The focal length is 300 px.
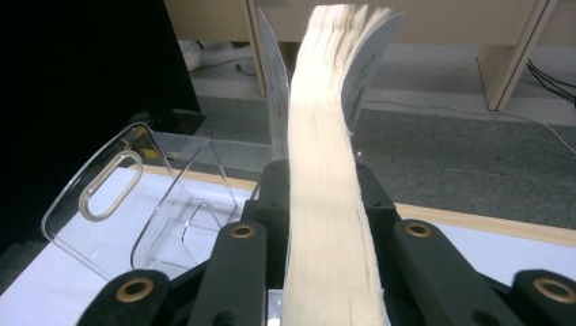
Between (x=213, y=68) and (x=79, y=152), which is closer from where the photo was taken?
(x=79, y=152)

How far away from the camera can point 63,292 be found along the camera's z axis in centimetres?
34.6

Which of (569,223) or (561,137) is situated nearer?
(569,223)

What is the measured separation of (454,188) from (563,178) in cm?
39.7

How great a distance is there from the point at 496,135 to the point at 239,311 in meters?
1.57

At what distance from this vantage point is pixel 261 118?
5.108 feet

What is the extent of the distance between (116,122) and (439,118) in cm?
155.4

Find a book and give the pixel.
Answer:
(329, 169)

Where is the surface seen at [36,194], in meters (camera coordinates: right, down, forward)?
(-0.972, 0.120, 1.132)

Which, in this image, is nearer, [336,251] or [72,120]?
[336,251]

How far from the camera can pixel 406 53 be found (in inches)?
73.92

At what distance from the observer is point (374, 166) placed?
1.27 m

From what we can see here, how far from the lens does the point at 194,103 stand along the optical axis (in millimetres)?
1409

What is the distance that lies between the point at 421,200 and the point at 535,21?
79.2cm

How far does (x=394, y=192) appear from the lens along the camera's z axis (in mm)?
1162

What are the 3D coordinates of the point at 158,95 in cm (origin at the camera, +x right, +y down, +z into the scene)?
(-61.3, -32.3, 139.6)

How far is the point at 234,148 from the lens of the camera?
309 millimetres

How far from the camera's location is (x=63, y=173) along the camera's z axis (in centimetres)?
121.8
